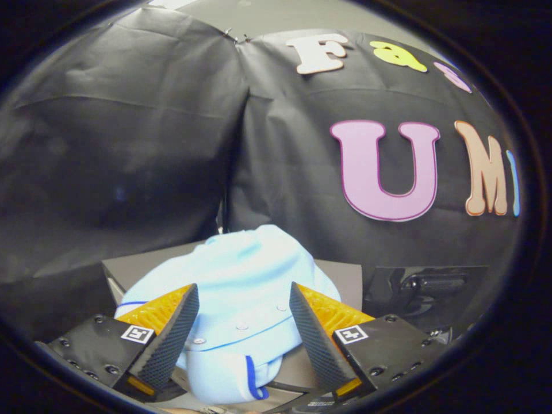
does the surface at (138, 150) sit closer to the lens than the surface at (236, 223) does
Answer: yes
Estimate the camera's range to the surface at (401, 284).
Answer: 0.381 m
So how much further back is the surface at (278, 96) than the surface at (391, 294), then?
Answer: 0.089 m
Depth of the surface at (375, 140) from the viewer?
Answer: 0.406 m
